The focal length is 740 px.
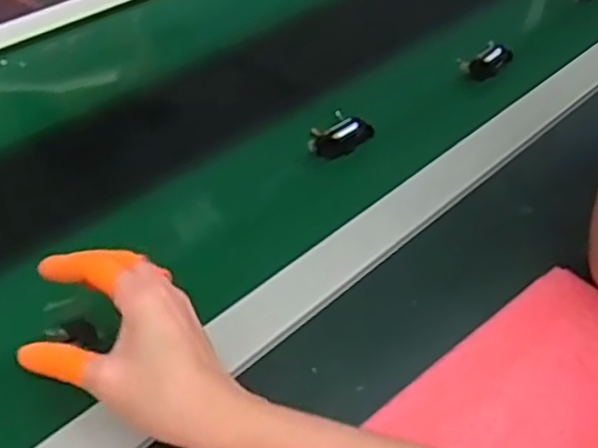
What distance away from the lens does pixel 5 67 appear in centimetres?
71.9

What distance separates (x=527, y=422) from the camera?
0.441 metres

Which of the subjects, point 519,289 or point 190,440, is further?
point 519,289

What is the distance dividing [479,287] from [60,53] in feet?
1.566

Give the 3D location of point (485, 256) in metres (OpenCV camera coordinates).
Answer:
(0.138, 0.024, 0.557)

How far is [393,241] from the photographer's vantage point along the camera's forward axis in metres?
0.532

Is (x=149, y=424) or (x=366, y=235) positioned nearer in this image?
(x=149, y=424)

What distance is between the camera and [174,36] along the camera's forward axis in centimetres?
79.9

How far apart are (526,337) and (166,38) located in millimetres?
505

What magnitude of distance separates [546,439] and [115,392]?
0.811 feet

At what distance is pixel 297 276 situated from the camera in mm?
505

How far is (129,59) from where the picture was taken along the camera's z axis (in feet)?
2.530

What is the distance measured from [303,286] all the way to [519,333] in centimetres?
14.3

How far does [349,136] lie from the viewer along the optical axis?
2.070 ft

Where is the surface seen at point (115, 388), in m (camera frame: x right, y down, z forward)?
(-0.090, 0.081, 0.365)

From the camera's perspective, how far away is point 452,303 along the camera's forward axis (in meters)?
0.541

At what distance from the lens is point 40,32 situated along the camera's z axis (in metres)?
0.749

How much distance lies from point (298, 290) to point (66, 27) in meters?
0.433

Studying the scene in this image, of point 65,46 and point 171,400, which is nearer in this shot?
point 171,400

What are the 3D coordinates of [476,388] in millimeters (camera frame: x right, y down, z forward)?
(108, 100, 454)

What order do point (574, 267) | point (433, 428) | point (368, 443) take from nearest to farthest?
point (368, 443), point (433, 428), point (574, 267)

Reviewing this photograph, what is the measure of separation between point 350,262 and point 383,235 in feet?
0.119

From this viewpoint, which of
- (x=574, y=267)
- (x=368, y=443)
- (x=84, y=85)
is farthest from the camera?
(x=84, y=85)
